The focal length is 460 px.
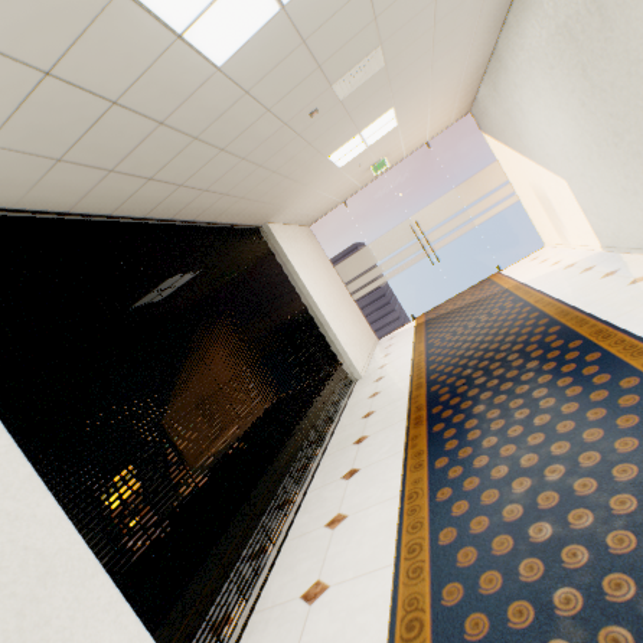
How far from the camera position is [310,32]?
330cm

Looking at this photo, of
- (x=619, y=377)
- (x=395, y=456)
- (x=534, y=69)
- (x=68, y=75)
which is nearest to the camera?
(x=68, y=75)

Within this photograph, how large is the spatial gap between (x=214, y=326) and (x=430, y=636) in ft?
11.1

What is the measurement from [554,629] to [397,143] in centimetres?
775

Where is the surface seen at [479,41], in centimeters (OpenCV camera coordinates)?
(177, -316, 584)

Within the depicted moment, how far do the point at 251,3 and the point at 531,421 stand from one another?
3.04 metres

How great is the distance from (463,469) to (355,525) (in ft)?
2.74

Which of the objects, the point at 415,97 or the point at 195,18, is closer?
the point at 195,18

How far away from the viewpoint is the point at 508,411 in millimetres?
3537

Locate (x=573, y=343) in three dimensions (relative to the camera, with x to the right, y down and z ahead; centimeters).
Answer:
(212, 22, 411)

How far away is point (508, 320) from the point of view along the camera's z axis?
19.6 feet

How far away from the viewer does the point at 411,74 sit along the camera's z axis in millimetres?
5406

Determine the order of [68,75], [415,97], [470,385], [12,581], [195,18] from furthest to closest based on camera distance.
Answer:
[415,97] > [470,385] > [195,18] > [68,75] > [12,581]

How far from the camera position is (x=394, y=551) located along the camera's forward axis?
261cm

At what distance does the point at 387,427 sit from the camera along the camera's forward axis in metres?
4.72

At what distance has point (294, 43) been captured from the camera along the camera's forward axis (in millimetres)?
3306

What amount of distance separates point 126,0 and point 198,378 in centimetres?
257

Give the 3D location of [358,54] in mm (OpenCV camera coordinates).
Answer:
(277, -2161, 4082)

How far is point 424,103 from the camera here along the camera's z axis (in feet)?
22.6

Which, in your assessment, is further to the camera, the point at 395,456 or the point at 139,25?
the point at 395,456

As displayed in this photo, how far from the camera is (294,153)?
212 inches

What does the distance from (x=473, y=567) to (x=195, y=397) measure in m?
2.39

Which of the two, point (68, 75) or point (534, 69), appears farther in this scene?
point (534, 69)
